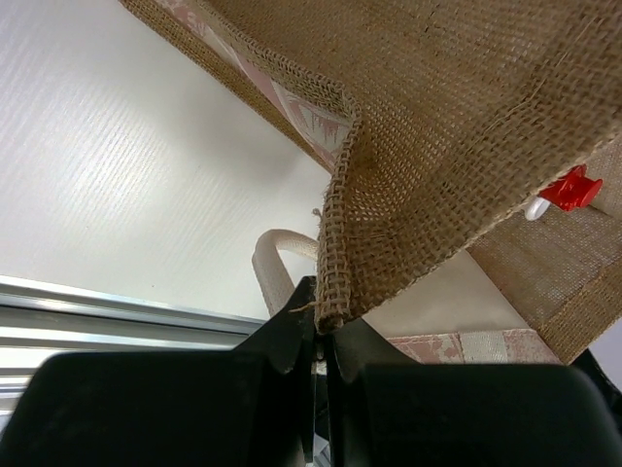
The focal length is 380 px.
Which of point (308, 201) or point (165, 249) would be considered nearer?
point (165, 249)

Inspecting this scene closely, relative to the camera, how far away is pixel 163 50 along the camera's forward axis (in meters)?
0.235

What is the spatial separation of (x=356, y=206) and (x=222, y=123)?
8.32 inches

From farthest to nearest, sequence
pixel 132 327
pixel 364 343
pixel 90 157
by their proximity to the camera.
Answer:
1. pixel 132 327
2. pixel 90 157
3. pixel 364 343

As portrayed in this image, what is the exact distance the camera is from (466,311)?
0.303 m

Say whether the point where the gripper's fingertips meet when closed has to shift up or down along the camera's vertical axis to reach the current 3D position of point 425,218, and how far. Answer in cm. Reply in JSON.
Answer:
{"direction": "up", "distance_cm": 2.3}

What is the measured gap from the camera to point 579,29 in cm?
8.3

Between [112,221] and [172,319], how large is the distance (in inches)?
5.23

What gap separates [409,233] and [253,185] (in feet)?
0.837

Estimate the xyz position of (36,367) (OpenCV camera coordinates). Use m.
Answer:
(-0.230, 0.110, 0.309)

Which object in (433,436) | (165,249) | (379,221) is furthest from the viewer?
(165,249)

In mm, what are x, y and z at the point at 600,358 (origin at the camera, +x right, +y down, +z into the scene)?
(493, 215, 650)

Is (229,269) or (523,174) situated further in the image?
(229,269)

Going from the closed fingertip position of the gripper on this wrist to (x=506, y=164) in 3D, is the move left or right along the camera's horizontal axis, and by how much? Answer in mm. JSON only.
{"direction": "right", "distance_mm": 44}

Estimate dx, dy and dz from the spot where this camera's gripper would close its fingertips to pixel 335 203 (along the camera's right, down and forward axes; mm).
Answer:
(4, -27, -46)

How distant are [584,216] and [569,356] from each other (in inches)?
4.82

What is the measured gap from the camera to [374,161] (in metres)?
0.117

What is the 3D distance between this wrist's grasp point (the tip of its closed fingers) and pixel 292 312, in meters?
0.047

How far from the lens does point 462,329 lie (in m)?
0.282

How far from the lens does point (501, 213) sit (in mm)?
85

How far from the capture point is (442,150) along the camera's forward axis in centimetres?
10.5

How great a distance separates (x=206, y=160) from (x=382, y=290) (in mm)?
238

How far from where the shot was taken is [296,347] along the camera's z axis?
79 millimetres

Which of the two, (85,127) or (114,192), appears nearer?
(85,127)

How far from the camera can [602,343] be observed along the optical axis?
25.57 inches

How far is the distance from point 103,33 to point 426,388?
10.09 inches

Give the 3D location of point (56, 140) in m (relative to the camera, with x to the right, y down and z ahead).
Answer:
(-0.158, -0.057, 0.229)
